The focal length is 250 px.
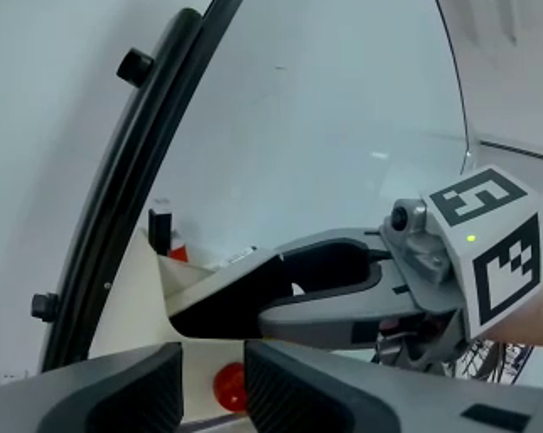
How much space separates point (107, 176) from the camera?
0.14 meters

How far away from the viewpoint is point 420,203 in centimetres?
17.4

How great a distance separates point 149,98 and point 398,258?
0.650ft

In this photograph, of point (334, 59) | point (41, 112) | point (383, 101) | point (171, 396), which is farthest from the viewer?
point (383, 101)

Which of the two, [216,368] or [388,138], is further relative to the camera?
[388,138]

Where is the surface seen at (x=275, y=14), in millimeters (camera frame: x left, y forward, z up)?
(-13, 210, 190)

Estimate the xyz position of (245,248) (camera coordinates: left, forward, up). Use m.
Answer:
(0.026, 0.262, -0.033)

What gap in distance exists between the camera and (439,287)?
0.472ft

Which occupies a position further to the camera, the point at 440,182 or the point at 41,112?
the point at 440,182

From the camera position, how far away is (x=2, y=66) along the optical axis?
9.5cm

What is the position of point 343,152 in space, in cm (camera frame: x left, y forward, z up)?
(-9.6, 34.0, 8.4)

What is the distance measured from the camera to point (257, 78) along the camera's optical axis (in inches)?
8.49

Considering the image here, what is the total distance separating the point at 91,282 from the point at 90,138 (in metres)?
0.11

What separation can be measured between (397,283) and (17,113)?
0.27 meters

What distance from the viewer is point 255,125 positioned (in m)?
0.23

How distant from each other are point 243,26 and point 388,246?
0.21m

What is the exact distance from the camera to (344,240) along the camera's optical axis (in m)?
0.20

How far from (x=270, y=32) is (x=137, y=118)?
0.506ft

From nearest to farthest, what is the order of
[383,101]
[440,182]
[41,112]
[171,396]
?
[171,396] → [41,112] → [383,101] → [440,182]

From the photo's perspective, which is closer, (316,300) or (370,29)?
(316,300)

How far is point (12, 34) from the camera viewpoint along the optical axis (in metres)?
0.09

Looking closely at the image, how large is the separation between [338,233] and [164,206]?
0.467 feet

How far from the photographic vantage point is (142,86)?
14.5cm
